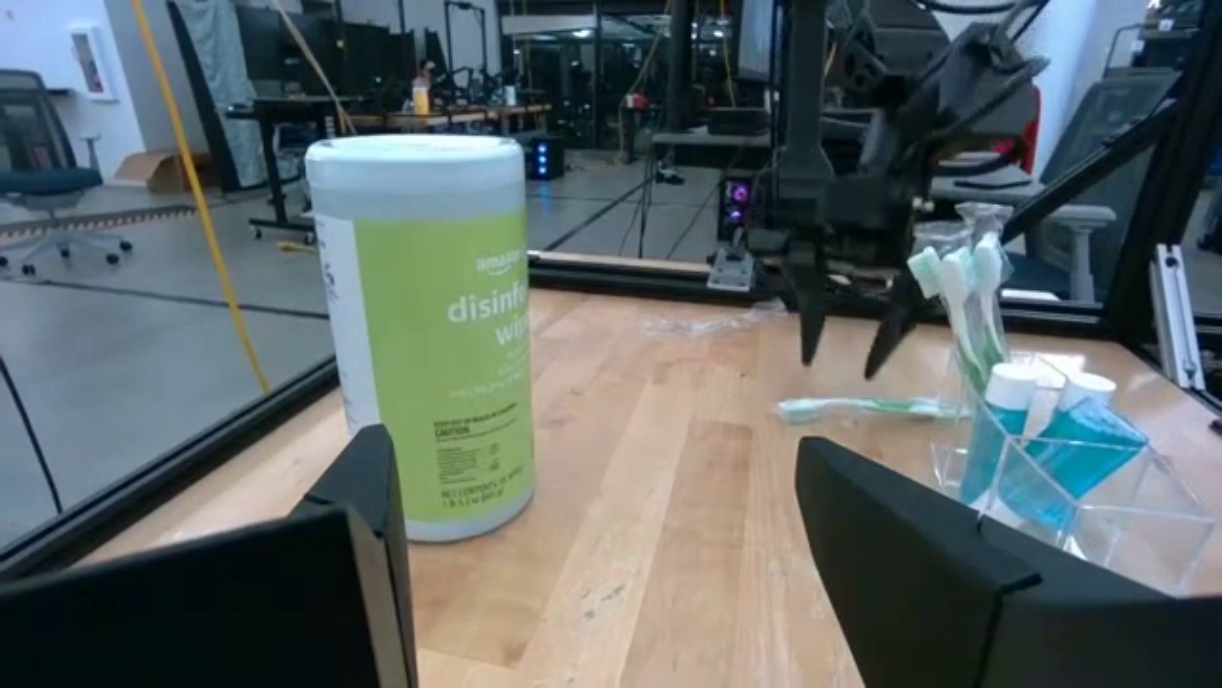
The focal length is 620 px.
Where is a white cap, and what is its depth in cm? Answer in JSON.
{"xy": [1012, 379], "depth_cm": 33.8}
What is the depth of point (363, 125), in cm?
417.3
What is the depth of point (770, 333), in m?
0.657
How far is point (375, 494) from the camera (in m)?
0.081
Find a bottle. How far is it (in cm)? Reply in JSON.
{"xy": [999, 423], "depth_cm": 34.4}
